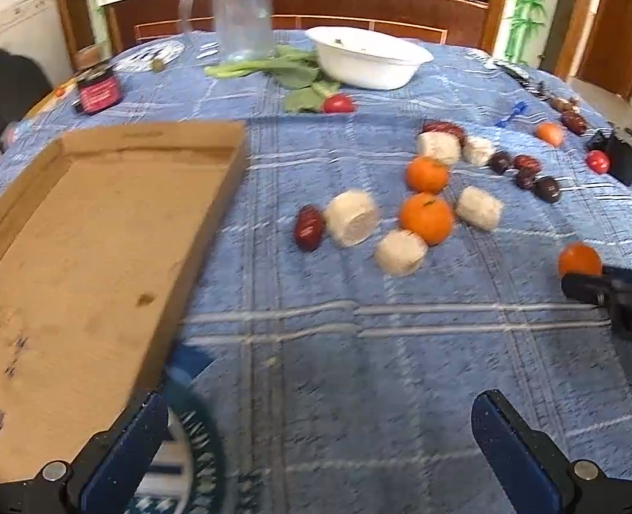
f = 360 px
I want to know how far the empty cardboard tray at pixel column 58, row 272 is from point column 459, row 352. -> 26.7 cm
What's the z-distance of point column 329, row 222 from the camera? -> 22.9 cm
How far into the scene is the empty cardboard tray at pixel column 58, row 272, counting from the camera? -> 20.9 cm
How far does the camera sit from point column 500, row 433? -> 8.1 cm
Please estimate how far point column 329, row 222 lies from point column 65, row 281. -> 18.6 cm
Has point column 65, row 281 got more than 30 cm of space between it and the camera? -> No
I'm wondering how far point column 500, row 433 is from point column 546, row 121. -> 46.5 cm
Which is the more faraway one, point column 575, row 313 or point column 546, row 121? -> Point column 546, row 121
